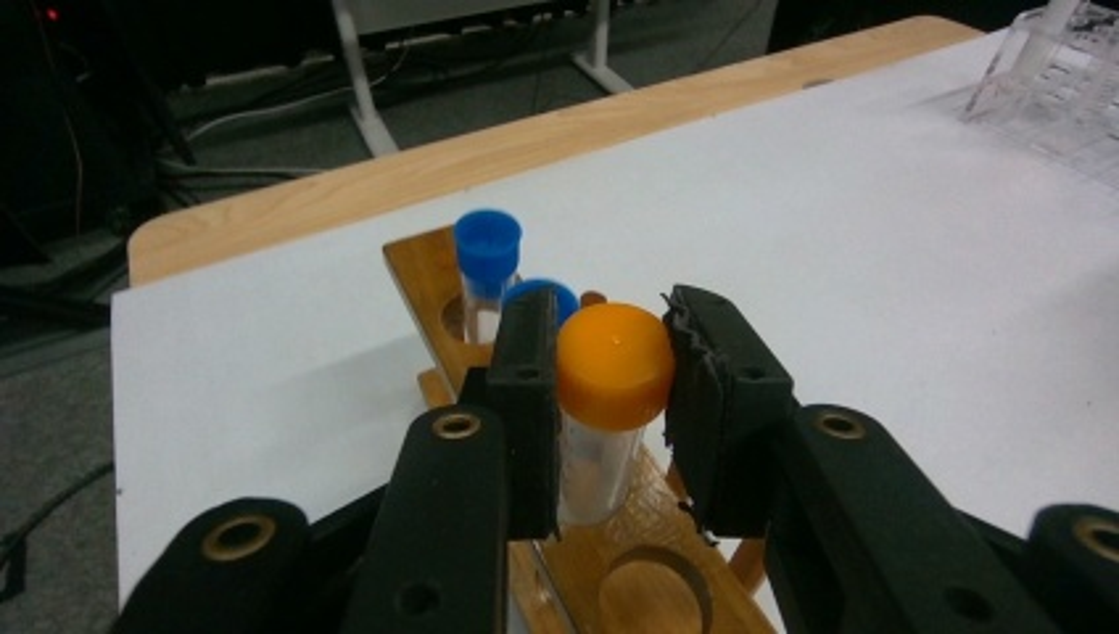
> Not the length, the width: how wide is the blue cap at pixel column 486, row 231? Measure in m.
0.015 meters
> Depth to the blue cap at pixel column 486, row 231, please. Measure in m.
0.142 meters
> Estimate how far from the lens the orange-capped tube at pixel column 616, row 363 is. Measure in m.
0.094 meters
